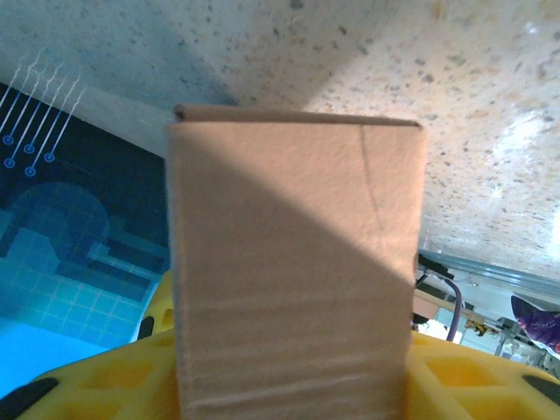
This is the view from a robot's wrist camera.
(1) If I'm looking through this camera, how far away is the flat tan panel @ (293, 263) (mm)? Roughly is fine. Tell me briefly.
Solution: Somewhere near 58mm.
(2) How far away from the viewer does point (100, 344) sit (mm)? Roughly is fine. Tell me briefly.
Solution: 699mm.
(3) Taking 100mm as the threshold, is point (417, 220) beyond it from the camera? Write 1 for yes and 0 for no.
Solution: 0
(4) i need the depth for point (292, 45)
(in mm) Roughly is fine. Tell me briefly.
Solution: About 91mm from the camera.
